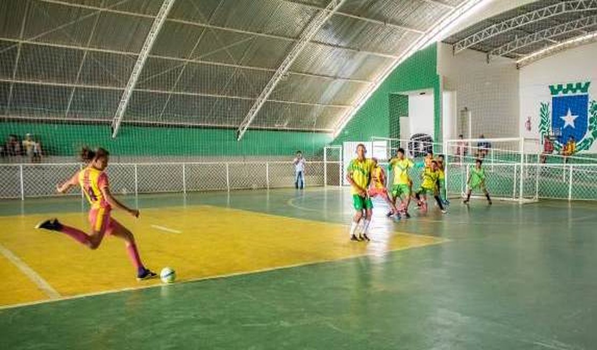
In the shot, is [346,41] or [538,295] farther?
[346,41]

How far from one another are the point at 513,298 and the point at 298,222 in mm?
8980

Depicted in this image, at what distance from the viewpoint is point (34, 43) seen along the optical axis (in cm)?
2338

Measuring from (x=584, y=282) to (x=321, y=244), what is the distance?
5.06 meters

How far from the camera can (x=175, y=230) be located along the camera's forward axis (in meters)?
13.5

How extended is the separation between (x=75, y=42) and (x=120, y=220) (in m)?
11.9

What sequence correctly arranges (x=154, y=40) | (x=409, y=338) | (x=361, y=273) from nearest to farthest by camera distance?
(x=409, y=338) → (x=361, y=273) → (x=154, y=40)

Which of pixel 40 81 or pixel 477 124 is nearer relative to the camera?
pixel 40 81

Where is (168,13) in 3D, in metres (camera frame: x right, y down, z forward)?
(-5.73, -7.10, 23.75)

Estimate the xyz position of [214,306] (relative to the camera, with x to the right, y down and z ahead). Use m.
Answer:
(-0.98, 1.54, 6.31)

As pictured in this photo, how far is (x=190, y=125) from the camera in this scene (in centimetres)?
3102

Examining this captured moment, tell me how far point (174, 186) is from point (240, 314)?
25.5m

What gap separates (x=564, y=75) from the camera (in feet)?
110

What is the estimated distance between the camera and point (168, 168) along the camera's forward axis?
30.3 metres

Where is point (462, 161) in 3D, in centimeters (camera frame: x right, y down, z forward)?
(777, -65, 2553)

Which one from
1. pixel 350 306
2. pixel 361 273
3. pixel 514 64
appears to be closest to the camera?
pixel 350 306

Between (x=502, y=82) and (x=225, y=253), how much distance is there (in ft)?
97.4

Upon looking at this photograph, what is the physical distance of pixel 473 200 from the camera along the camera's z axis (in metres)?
22.8

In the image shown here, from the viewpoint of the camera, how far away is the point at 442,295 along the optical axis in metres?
6.71

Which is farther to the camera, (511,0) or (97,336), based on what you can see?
(511,0)

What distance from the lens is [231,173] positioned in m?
32.5

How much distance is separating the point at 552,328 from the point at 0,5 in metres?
23.3

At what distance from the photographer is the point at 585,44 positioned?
32594 mm
